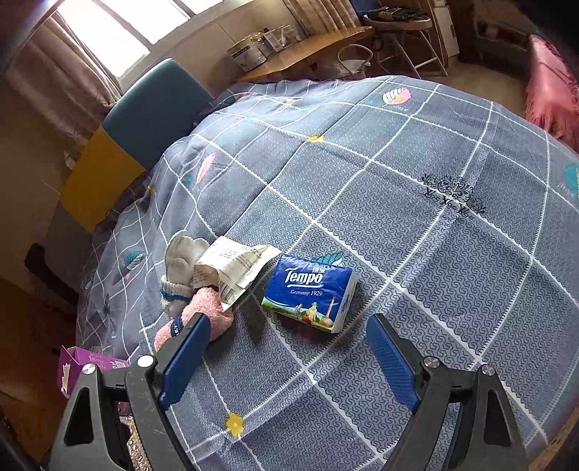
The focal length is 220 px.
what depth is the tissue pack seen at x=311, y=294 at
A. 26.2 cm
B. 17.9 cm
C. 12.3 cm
B
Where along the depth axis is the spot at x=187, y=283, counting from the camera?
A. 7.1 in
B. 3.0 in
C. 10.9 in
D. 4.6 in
C
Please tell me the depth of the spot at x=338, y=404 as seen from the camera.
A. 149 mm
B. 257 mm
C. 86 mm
A
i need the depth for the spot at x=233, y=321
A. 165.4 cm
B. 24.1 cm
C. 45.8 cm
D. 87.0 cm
B
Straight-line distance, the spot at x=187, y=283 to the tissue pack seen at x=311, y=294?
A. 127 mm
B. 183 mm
B
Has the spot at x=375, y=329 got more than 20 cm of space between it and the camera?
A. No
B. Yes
A
